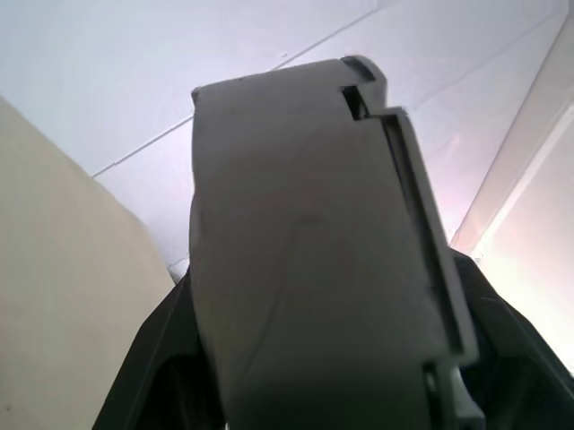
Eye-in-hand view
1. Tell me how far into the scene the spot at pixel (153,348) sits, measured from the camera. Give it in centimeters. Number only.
6.5
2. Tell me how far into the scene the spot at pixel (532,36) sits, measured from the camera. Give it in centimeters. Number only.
81.5
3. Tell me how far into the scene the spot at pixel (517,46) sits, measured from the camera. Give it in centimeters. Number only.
81.4
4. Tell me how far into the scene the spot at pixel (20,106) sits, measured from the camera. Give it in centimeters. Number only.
56.4
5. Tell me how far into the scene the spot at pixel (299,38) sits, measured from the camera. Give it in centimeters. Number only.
61.2
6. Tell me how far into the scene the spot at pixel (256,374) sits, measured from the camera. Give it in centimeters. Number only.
6.1
